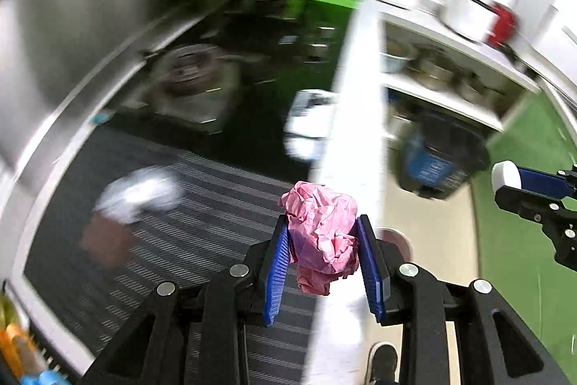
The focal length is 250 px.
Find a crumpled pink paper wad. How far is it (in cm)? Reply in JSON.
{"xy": [323, 232], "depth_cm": 10.4}
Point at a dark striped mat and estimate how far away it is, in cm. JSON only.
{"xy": [192, 224], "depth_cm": 24.8}
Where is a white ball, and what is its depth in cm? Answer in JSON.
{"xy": [505, 175], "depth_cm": 14.7}
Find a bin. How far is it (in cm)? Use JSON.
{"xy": [437, 160], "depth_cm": 104.7}
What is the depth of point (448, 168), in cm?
107.6
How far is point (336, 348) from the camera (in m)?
0.20
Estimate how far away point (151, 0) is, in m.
0.36
